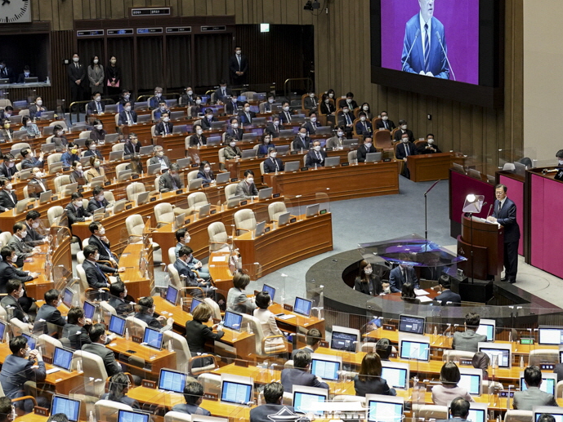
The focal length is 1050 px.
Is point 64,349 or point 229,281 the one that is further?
point 229,281

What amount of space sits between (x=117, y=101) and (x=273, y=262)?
13.1m

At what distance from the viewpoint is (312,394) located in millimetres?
8808

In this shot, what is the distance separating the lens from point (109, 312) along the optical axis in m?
11.8

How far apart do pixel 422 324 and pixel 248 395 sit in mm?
3088

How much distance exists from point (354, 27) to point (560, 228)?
43.4ft

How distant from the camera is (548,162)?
16.5 meters

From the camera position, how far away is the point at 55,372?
33.3ft

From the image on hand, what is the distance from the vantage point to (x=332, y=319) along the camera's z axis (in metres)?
13.1

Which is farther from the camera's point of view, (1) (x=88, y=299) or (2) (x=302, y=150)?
(2) (x=302, y=150)

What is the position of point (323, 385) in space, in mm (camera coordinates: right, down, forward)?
(379, 1589, 9553)

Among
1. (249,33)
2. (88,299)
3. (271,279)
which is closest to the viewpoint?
(88,299)

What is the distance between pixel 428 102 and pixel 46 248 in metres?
12.0

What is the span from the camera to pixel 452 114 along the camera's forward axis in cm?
2314

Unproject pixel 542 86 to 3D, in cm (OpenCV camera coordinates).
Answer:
(502, -241, 2009)

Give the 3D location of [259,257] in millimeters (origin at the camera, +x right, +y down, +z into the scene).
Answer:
(-338, 717, 16253)

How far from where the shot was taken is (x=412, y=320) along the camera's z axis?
38.5 ft

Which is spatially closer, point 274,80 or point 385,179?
point 385,179

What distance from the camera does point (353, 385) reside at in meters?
9.69

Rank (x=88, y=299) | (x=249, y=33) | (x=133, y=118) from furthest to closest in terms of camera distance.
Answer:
(x=249, y=33) → (x=133, y=118) → (x=88, y=299)

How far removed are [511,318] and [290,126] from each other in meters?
13.1

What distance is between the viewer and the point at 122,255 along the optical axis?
14869 mm

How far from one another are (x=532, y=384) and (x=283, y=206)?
8.65 metres
